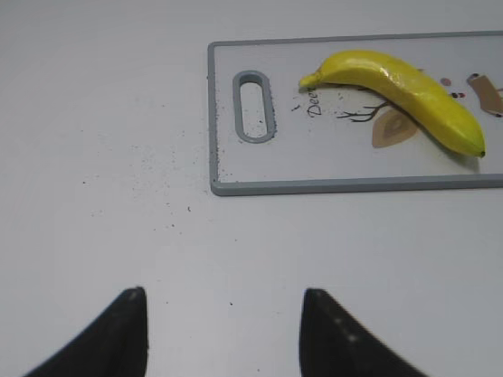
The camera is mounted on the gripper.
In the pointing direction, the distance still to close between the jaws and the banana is 367 mm.
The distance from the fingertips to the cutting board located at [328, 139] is 352 mm.
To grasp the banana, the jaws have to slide right.
